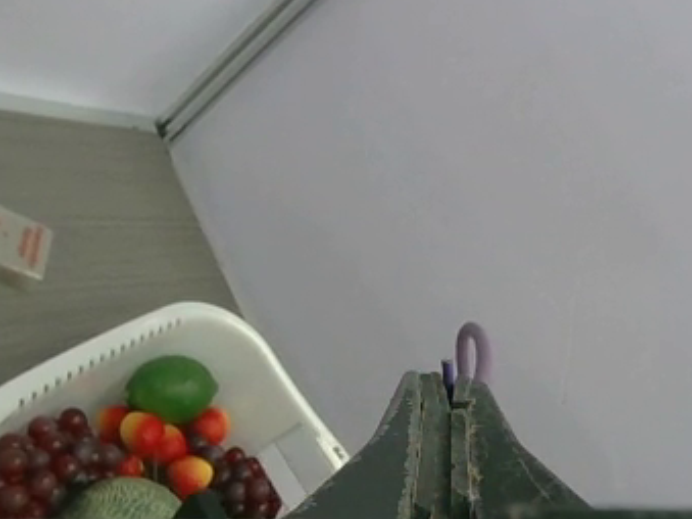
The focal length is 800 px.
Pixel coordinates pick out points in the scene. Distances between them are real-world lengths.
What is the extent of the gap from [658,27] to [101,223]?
0.651 m

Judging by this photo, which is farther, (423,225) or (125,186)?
(125,186)

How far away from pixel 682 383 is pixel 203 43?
72.0 cm

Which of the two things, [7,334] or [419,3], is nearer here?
[7,334]

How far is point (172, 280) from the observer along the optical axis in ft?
3.293

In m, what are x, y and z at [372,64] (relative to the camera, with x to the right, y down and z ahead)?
(0.034, -0.235, 0.988)

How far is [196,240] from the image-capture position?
107.9cm

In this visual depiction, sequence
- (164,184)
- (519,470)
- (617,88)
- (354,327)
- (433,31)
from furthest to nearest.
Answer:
(164,184)
(354,327)
(433,31)
(617,88)
(519,470)

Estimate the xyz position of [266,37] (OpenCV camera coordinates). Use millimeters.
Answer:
(-99, -283, 1071)

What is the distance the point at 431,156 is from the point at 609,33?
243 millimetres

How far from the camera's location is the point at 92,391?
73.9 centimetres

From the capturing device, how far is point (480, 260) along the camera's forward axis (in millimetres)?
900

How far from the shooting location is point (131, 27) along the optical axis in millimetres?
984

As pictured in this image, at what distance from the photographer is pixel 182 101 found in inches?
45.57

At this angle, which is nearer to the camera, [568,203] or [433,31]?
[568,203]

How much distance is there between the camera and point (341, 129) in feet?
3.341

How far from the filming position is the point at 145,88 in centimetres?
110.7

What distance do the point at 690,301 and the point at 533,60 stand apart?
308 mm

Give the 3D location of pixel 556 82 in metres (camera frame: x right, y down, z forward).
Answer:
(0.224, -0.188, 0.841)

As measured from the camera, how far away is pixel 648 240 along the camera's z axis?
78.0 centimetres

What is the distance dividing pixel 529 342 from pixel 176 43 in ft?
1.875

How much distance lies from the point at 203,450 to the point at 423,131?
17.00 inches

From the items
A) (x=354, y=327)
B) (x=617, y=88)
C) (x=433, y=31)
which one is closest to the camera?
(x=617, y=88)
